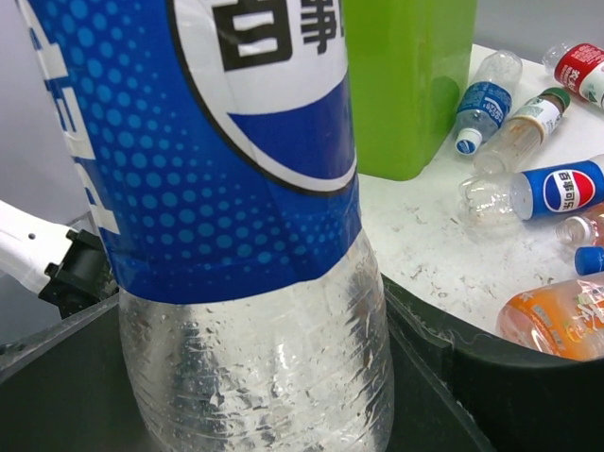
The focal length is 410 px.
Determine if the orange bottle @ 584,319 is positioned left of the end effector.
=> no
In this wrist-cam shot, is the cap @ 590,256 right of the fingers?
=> yes
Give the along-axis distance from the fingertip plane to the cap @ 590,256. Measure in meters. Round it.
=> 0.15 m or so.
